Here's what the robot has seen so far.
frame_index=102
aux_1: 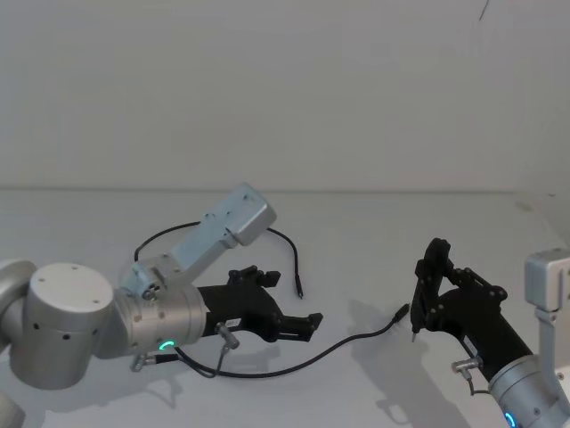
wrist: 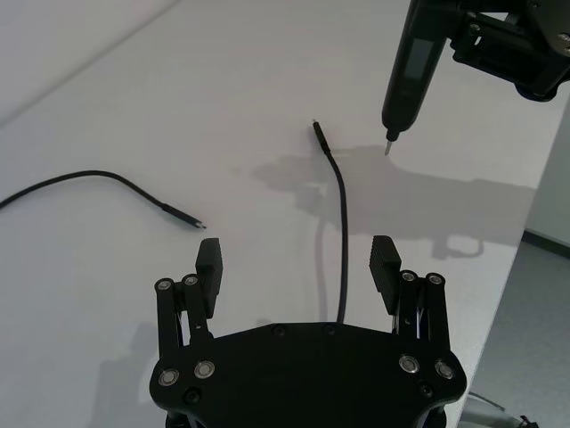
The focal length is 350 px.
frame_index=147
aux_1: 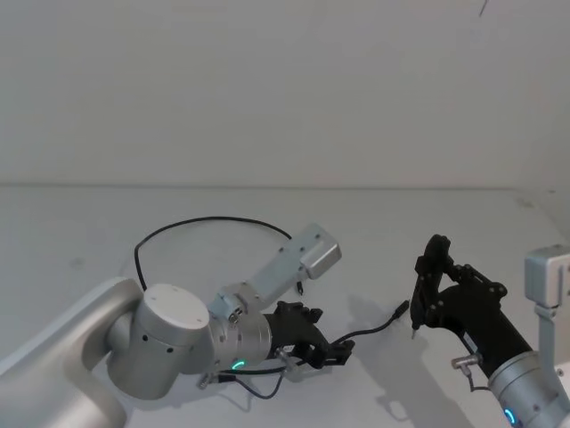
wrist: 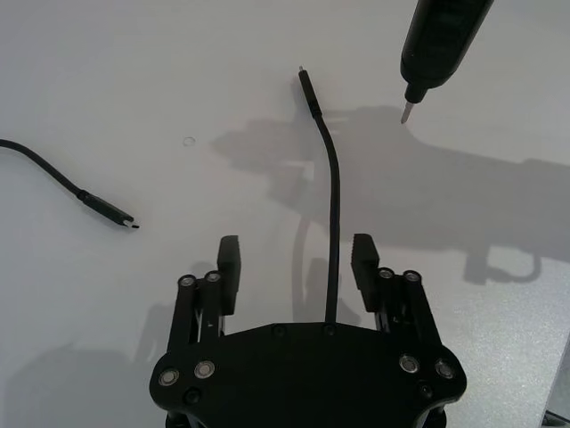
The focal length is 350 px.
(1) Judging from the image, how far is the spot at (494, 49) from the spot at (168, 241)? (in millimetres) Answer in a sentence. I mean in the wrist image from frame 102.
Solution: The direct distance between the spot at (494, 49) and the spot at (168, 241) works out to 263 millimetres.
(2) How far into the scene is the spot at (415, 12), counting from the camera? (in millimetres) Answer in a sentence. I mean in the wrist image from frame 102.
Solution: The spot at (415, 12) has a depth from the camera of 176 millimetres.
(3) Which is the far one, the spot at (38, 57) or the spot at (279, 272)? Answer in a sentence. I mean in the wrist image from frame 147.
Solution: Checking the spot at (38, 57) against the spot at (279, 272), the farther from the camera turns out to be the spot at (38, 57).
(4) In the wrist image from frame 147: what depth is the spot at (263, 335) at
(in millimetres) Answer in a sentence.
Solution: The camera sees the spot at (263, 335) at a depth of 113 millimetres.
